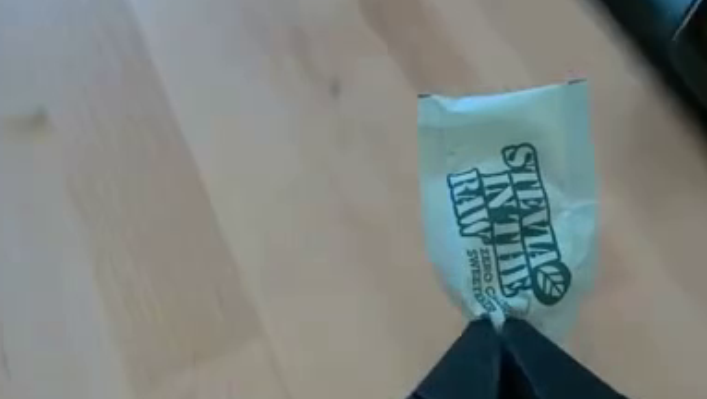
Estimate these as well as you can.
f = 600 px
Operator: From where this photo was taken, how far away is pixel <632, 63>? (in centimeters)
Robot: 25 centimeters
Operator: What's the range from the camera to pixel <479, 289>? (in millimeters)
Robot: 110 millimeters
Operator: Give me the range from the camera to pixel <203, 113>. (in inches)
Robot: 10 inches
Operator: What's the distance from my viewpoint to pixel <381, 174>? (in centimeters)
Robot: 24 centimeters
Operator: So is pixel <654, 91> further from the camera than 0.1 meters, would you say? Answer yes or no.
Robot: Yes
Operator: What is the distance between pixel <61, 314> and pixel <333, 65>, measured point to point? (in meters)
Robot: 0.14 meters
